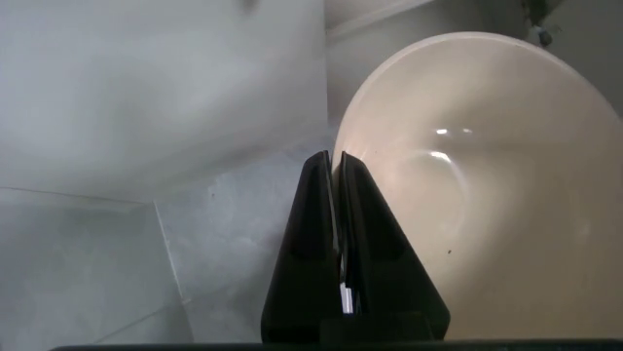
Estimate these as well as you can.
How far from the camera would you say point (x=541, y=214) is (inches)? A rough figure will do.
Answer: 6 in
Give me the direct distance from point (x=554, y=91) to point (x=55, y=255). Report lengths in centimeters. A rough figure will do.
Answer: 56 cm
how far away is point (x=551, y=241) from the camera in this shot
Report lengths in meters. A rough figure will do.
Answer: 0.15 m
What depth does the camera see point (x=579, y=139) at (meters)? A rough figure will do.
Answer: 0.14 m
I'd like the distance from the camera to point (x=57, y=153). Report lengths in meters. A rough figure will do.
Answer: 0.31 m
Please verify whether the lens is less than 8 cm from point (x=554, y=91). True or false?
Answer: false
